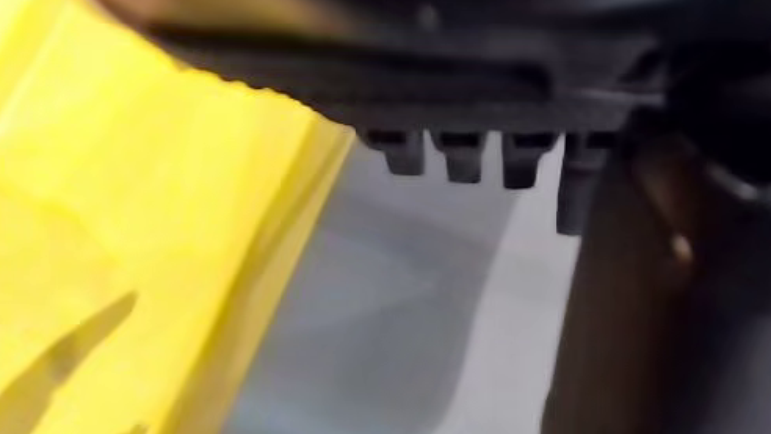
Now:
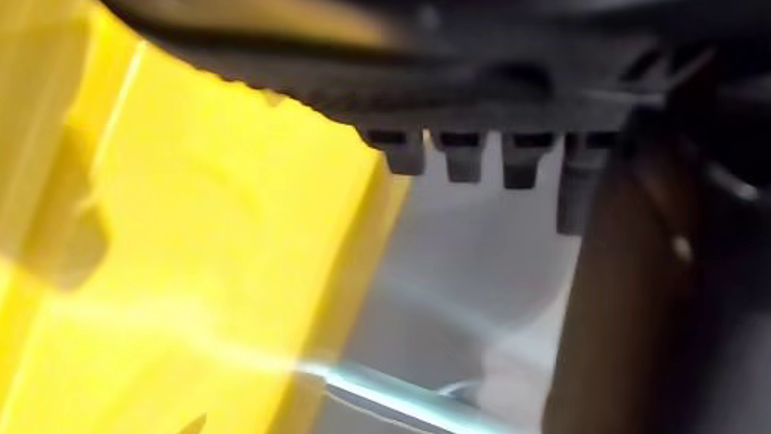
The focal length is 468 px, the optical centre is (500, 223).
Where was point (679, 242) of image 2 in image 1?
on the gripper
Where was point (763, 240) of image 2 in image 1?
on the gripper
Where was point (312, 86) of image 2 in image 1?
on the gripper
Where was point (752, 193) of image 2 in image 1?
on the gripper
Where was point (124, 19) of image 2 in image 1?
on the gripper
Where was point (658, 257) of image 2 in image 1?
on the gripper
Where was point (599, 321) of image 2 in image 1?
on the gripper
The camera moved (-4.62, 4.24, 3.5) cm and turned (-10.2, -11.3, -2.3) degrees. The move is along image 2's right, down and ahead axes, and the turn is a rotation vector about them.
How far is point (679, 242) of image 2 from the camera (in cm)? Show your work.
In image 1: it moves with the camera, so can't triangulate
Estimated depth ~ 5.0 cm
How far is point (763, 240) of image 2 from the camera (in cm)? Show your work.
In image 1: it moves with the camera, so can't triangulate
Estimated depth ~ 4.5 cm
